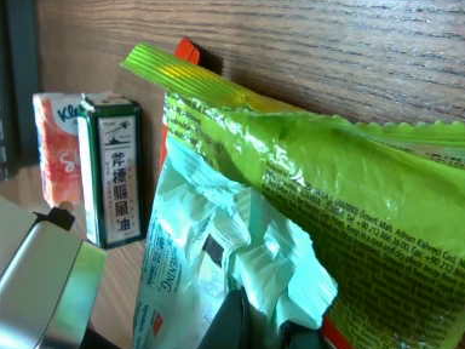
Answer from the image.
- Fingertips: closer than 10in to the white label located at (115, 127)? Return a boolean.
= True
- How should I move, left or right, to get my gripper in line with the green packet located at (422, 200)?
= right
